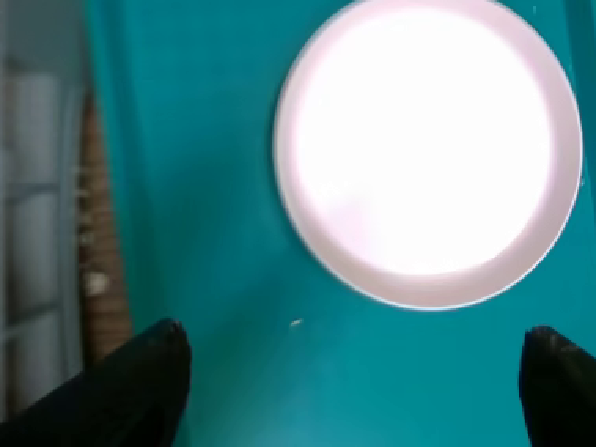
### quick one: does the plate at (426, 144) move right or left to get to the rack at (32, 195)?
left

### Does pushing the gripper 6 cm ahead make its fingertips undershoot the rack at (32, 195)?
yes

